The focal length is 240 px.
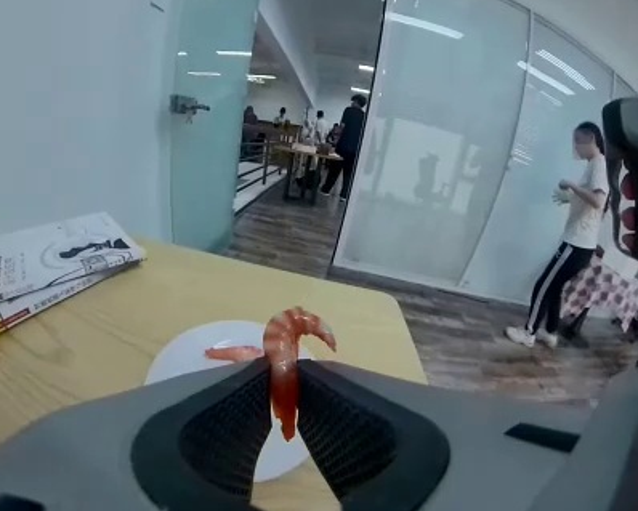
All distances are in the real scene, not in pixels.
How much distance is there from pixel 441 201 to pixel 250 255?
1528 mm

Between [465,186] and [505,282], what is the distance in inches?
38.67

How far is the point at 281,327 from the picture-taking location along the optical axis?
0.386ft

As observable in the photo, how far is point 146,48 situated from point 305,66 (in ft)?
10.990

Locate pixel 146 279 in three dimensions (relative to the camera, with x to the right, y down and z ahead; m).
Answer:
(-0.231, 0.036, 0.277)

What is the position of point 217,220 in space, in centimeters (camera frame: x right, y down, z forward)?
(-68.8, -23.9, 153.3)

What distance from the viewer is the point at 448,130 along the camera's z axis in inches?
59.34

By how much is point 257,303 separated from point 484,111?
200.9cm

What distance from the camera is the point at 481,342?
1.466 m

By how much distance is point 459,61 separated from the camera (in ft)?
4.208

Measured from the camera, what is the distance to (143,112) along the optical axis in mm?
704

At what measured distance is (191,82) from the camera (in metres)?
0.834

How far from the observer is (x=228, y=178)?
1.562 meters

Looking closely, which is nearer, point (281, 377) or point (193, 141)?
point (281, 377)

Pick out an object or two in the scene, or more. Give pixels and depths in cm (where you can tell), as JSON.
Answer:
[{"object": "plate", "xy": [188, 359], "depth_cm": 19.0}, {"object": "person", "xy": [577, 242]}]

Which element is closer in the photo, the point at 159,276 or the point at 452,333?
the point at 159,276

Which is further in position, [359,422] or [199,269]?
[199,269]

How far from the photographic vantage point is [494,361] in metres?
1.318
